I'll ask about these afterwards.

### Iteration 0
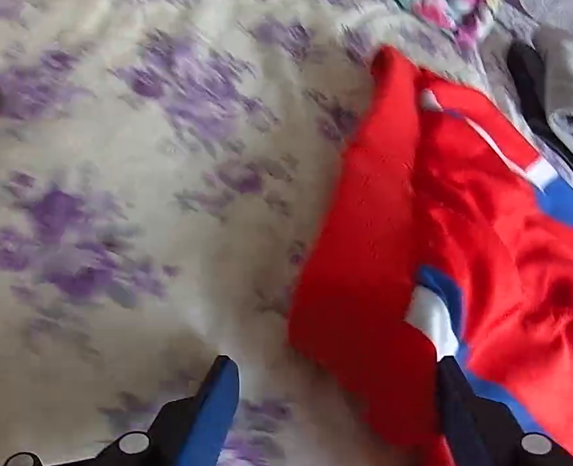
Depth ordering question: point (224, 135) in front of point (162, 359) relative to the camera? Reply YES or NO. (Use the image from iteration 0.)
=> NO

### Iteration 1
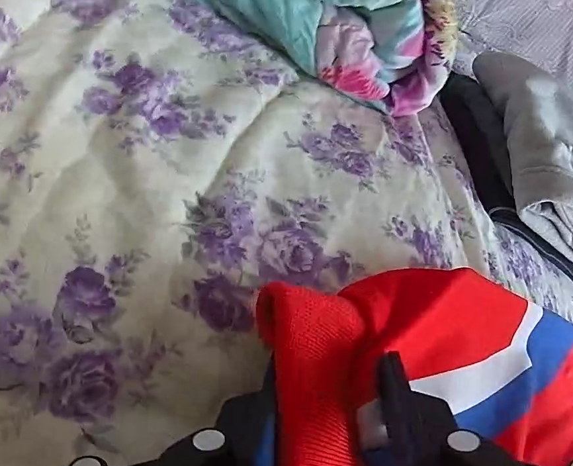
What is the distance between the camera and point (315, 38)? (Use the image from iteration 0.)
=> 24.5 cm
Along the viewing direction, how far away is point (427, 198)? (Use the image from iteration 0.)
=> 16.8 cm
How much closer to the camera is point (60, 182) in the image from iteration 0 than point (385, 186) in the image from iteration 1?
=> 8.6 cm
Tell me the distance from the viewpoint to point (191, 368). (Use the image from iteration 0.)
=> 11.3 cm
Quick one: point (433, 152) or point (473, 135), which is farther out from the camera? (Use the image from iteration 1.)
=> Point (473, 135)
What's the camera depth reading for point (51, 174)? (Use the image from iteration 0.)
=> 12.0 cm
